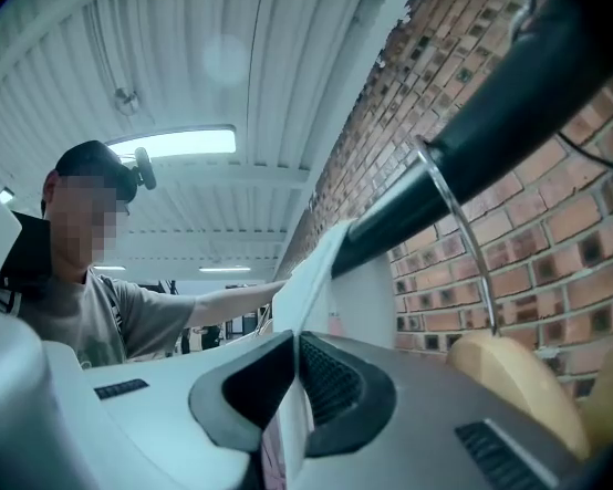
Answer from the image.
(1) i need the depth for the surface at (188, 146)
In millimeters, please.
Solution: Roughly 855 mm.
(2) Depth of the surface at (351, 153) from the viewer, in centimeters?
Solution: Maybe 82.6 cm.
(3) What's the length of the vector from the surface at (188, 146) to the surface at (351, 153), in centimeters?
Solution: roughly 101.0 cm
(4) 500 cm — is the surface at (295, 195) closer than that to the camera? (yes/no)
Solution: yes
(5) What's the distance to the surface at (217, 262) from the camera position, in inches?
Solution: About 151.7 in from the camera.
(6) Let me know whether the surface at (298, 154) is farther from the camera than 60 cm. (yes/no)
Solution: yes
